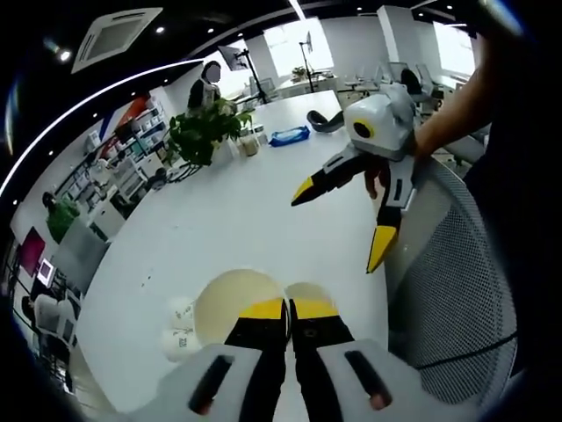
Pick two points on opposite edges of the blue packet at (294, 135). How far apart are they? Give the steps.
Real size ≈ 16.6 cm
Edges: (270, 140), (309, 132)
Size in the image = √((309 − 270)² + (140 − 132)²) = 40 px
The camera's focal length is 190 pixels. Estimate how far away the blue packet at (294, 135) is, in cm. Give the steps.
Distance from the camera = focal length × real size / size in the image = 190 × 16.6 / 40 = 78.9 cm
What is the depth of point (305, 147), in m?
0.68
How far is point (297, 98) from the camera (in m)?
1.54
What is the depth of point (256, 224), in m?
0.45
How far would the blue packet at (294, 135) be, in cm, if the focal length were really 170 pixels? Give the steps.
Distance from the camera = focal length × real size / size in the image = 170 × 16.6 / 40 = 70.6 cm
